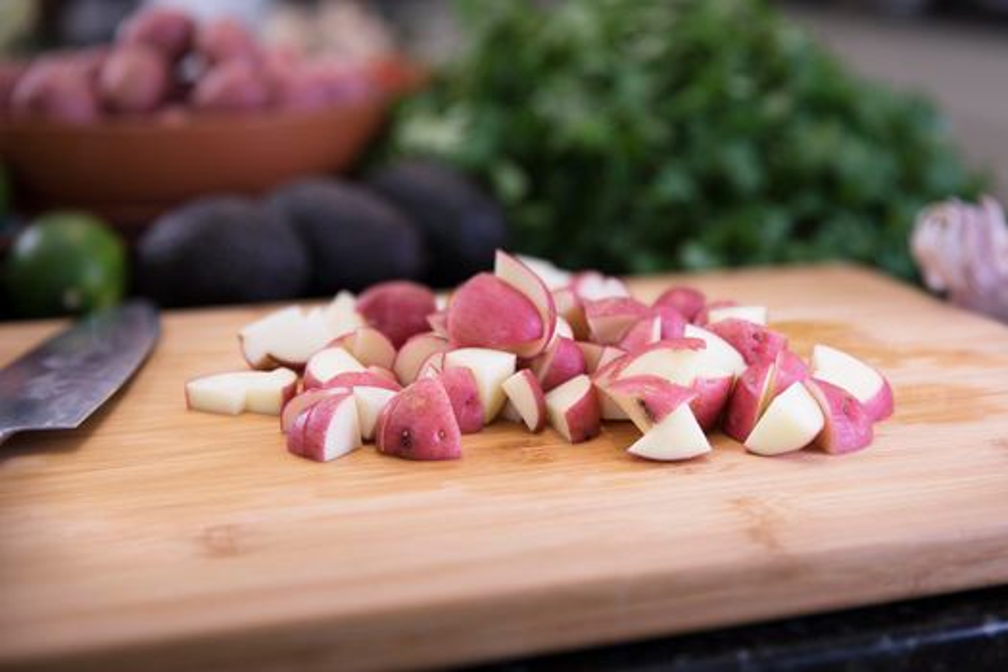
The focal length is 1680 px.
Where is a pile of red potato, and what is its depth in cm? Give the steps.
Location: (544, 367)
Opposite edges: (187, 384), (884, 379)
Size in pixels = sqrt((884 - 187)**2 + (384 - 379)**2) = 697 px
Actual size ~ 26.6 cm
Depth = focal length * actual size / size in pixels = 1680 * 26.6 / 697 = 64.1 cm
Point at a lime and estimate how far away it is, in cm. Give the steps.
Location: (66, 265)
Opposite edges: (8, 279), (123, 252)
Size in pixels = sqrt((123 - 8)**2 + (279 - 252)**2) = 118 px
Actual size ~ 5.9 cm
Depth = focal length * actual size / size in pixels = 1680 * 5.9 / 118 = 84.0 cm
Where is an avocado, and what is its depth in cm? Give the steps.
Location: (221, 254)
Opposite edges: (137, 256), (308, 256)
Size in pixels = 308 - 137 = 171 px
Actual size ~ 8.7 cm
Depth = focal length * actual size / size in pixels = 1680 * 8.7 / 171 = 85.5 cm
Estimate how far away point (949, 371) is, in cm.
68.6
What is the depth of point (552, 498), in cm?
58.3
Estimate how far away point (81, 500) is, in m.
0.584
